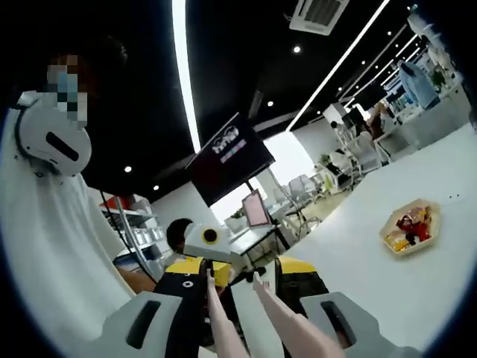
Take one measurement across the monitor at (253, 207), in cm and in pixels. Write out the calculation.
Real span ≈ 20.7 cm
Endpoints: (249, 195), (260, 224)
Apparent span = √((260 - 249)² + (224 - 195)²) = 31 px
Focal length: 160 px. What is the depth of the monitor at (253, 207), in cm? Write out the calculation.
Distance from the camera = focal length × real span / apparent span = 160 × 20.7 / 31 = 106.8 cm
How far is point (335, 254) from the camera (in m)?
0.421
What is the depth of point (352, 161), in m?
2.740
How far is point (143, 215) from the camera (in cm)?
241.7
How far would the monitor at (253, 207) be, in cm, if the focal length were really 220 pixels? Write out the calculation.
Distance from the camera = focal length × real span / apparent span = 220 × 20.7 / 31 = 146.9 cm
